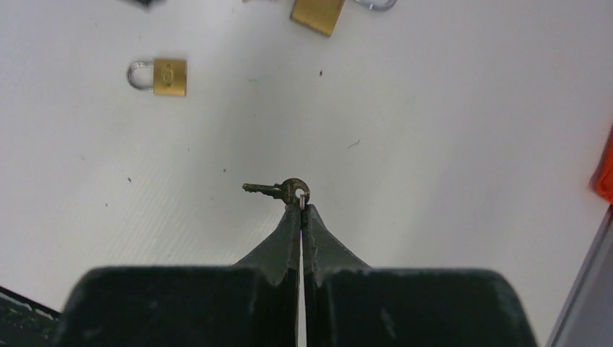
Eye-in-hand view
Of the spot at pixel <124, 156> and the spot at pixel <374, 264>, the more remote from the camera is the spot at pixel <374, 264>.
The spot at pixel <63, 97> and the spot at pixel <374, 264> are 0.382 m apart.
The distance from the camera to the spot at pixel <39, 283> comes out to 0.308 m.
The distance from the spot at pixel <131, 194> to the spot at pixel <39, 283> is 0.121 m.
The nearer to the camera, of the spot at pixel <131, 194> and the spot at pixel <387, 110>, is the spot at pixel <131, 194>.
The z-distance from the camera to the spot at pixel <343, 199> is 0.367 m.
